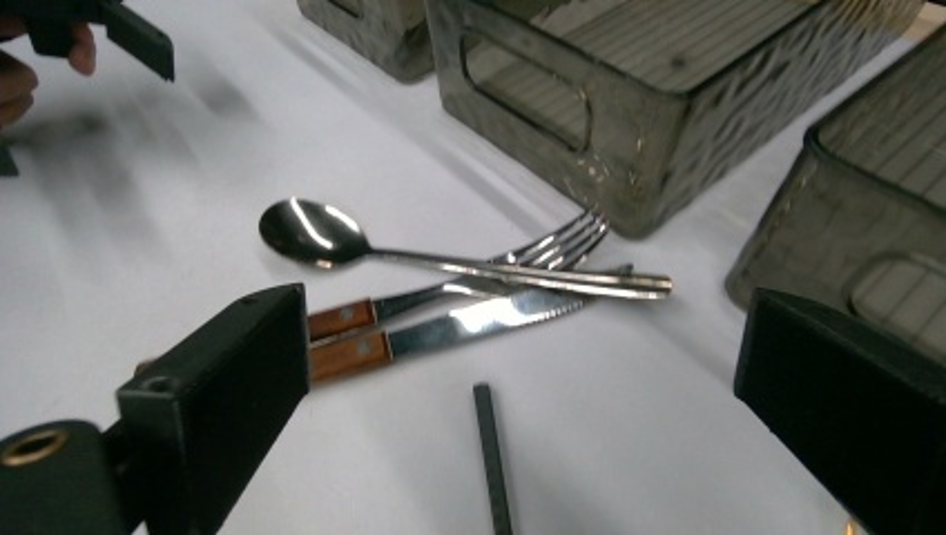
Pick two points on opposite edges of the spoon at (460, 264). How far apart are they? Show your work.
Physical span ≈ 15.9 cm
Edges: (259, 222), (606, 296)
Span in the image = √((606 − 259)² + (296 − 222)²) = 355 px
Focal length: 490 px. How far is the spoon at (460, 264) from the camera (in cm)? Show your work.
Distance = focal length × physical span / span in the image = 490 × 15.9 / 355 = 21.9 cm
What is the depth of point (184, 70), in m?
0.348
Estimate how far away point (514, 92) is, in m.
0.288
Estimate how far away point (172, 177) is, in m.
0.278
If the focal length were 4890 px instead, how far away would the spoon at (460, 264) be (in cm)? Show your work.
Distance = focal length × physical span / span in the image = 4890 × 15.9 / 355 = 219.0 cm
